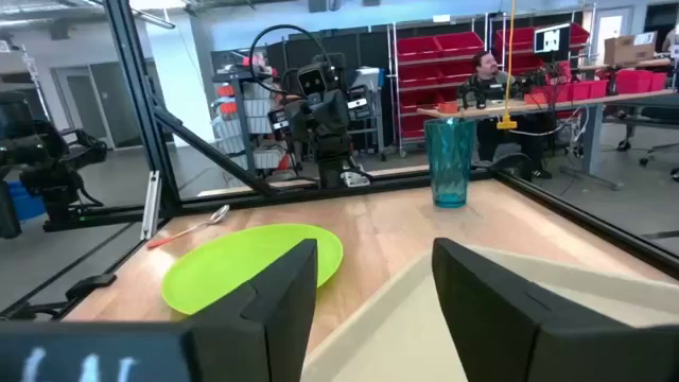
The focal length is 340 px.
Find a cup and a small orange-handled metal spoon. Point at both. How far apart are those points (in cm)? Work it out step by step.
Cup: pixel (449, 133), depth: about 59.4 cm
Small orange-handled metal spoon: pixel (218, 216), depth: about 70.4 cm
Offset across the image: about 46.7 cm
Depth offset = 70.4 - 59.4 = 11.0 cm
Distance = sqrt(offset across the image^2 + depth offset^2) = sqrt(46.7^2 + 11.0^2) = 48.0 cm
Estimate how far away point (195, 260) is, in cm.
51.8
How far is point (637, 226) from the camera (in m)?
2.116
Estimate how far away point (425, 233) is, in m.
0.536
